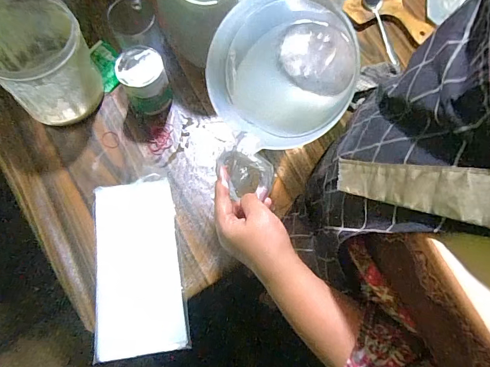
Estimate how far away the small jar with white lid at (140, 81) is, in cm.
60.2
